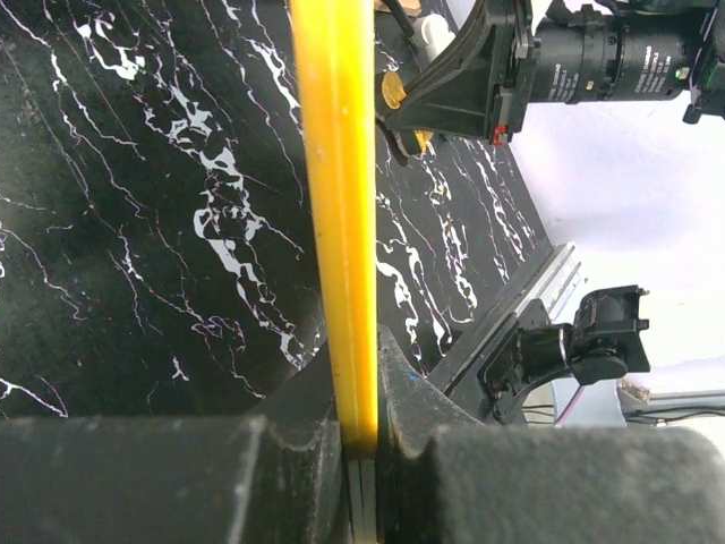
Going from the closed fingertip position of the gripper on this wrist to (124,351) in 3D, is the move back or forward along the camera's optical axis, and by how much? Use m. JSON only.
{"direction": "forward", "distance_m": 0.123}

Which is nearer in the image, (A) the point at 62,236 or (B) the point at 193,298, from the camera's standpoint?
(A) the point at 62,236

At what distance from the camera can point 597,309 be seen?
507 millimetres

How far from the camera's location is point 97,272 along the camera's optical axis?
0.894 feet

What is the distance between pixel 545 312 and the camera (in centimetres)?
67.0

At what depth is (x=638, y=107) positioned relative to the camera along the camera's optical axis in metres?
0.659

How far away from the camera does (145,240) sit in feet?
0.974

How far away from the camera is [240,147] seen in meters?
0.366

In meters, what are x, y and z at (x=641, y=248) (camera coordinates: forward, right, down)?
(0.736, 0.425, -0.035)

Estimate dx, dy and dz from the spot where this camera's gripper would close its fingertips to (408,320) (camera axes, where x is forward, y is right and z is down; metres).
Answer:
(0.309, 0.044, 0.026)

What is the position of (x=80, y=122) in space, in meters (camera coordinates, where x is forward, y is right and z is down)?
(0.286, -0.164, -0.087)

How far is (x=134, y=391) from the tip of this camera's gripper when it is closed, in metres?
0.181

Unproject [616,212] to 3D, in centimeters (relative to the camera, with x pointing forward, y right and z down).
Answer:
(73.6, 38.6, -9.0)

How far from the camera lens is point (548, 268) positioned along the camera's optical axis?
0.723 m

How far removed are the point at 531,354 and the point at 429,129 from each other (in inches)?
11.63

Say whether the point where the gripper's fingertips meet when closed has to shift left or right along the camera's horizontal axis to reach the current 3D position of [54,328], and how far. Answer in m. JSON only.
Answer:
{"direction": "left", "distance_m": 0.157}

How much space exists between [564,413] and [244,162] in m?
0.513

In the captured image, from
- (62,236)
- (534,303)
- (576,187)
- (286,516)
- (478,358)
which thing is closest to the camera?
(286,516)

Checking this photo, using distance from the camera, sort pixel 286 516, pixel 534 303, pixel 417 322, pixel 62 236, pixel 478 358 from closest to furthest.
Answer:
pixel 286 516 < pixel 62 236 < pixel 417 322 < pixel 478 358 < pixel 534 303

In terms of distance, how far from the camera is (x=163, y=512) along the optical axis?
0.099ft

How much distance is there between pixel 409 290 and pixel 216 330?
0.683 feet

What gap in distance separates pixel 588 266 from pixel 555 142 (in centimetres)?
21.3

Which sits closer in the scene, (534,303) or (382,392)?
(382,392)

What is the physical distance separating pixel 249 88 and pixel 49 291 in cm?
21.7

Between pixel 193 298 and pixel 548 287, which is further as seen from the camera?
pixel 548 287

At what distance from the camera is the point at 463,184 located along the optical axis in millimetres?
599

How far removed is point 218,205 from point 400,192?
0.700 ft
